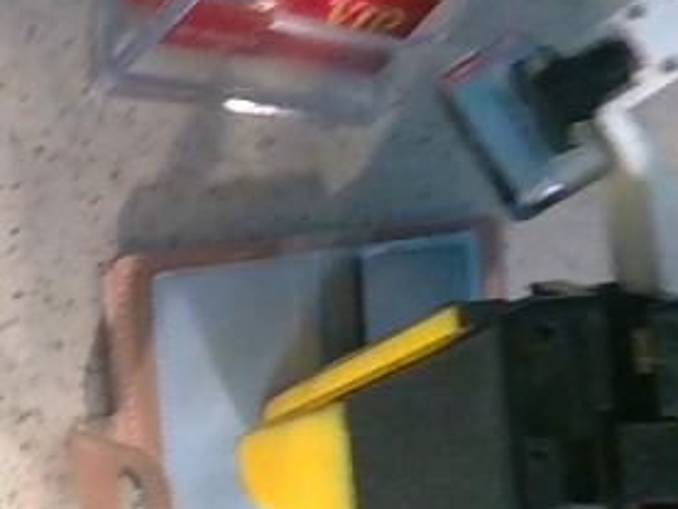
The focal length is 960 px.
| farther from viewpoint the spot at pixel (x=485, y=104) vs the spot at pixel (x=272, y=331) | the spot at pixel (x=272, y=331) |
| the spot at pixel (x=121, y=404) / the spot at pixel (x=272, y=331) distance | 2.0 in |
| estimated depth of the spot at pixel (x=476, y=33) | 13.9 in |
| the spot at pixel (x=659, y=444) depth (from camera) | 7.8 in |
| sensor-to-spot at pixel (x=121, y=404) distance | 9.6 in |
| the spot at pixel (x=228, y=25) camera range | 9.6 in |
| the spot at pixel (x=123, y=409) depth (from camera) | 9.6 in |
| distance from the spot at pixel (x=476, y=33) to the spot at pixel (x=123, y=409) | 7.6 in |
